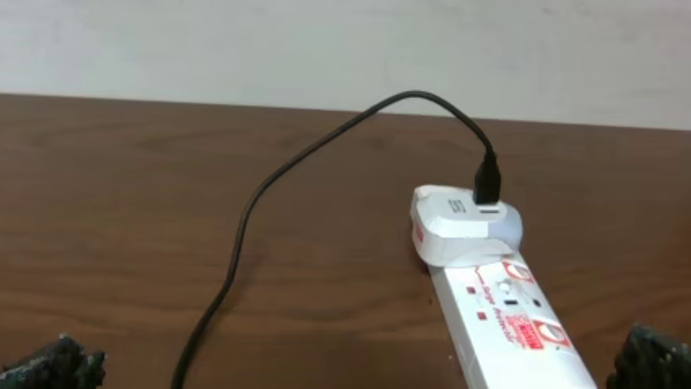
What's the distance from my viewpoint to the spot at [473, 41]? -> about 586 millimetres
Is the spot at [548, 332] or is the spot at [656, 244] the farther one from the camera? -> the spot at [656, 244]
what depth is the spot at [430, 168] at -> about 523 millimetres
